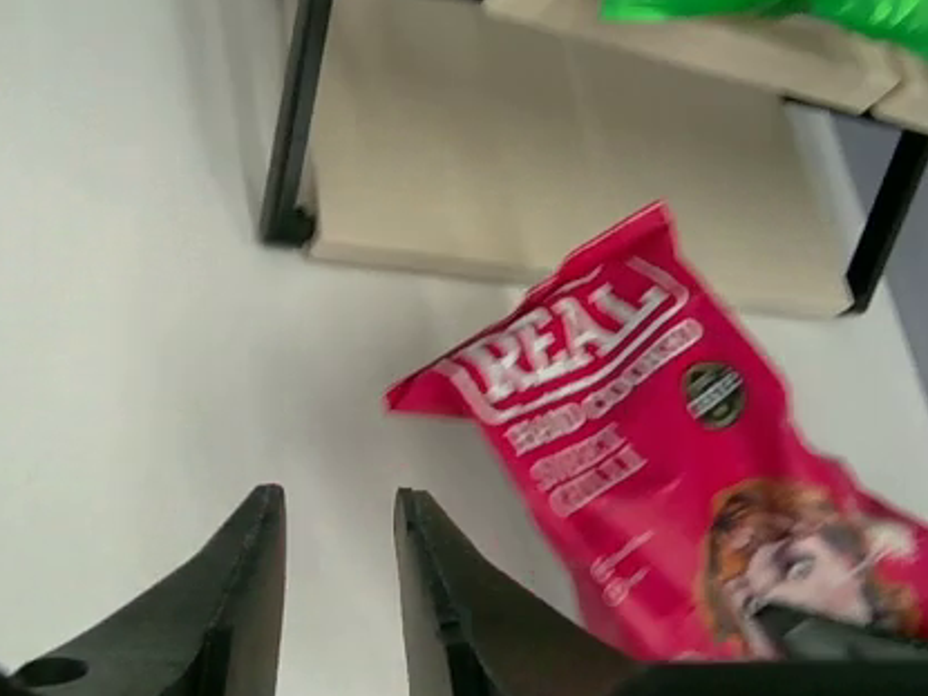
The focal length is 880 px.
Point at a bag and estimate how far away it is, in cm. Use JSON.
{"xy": [631, 412], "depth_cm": 38.4}
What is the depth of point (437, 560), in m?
0.11
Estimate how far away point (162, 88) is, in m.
0.53
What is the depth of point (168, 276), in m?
0.49
